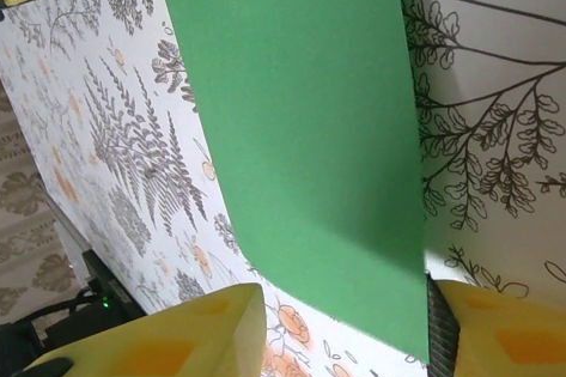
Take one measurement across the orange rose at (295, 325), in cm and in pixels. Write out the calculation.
Actual size ≈ 1.7 cm
Opposite edges: (280, 307), (309, 342)
Apparent size = sqrt((309 - 280)^2 + (342 - 307)^2) = 45 px
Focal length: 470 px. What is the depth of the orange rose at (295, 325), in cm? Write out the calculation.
Distance = focal length * actual size / apparent size = 470 * 1.7 / 45 = 17.8 cm
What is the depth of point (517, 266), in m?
0.087
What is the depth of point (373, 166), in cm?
10.4
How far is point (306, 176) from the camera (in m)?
0.124
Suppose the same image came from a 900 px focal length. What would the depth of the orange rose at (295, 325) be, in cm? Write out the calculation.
Distance = focal length * actual size / apparent size = 900 * 1.7 / 45 = 34.0 cm
